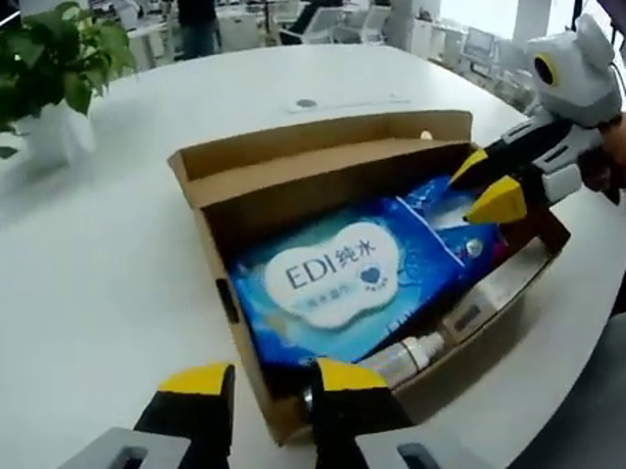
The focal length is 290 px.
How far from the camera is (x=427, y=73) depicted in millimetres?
794

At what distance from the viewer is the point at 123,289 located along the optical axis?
0.23 m

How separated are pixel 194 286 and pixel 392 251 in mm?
176

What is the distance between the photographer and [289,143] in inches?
13.85

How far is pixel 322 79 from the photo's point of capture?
0.64m

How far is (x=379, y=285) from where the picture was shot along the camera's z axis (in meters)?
0.21

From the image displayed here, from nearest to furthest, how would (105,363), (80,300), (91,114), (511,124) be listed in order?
(105,363), (80,300), (91,114), (511,124)

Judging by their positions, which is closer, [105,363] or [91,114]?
[105,363]

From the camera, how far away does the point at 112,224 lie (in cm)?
28.7

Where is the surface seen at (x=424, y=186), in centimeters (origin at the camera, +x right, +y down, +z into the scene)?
(11.1, -4.7, 27.1)

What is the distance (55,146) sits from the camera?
342 mm

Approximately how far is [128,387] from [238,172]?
244mm

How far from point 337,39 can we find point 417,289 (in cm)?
334.4

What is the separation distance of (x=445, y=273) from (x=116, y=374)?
28.4 cm

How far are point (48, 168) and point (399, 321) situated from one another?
1.984ft

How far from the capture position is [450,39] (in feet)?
11.74

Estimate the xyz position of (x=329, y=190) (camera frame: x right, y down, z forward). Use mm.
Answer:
(13, -35, 231)

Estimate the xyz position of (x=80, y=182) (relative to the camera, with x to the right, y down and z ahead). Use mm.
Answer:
(-358, -84, 341)

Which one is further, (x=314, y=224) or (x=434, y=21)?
(x=434, y=21)

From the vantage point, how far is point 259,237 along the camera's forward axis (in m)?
0.23

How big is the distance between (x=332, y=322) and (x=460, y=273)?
118 mm

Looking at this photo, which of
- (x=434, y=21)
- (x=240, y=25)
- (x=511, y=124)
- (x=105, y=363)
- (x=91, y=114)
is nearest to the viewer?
(x=105, y=363)

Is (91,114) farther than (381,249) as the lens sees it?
Yes
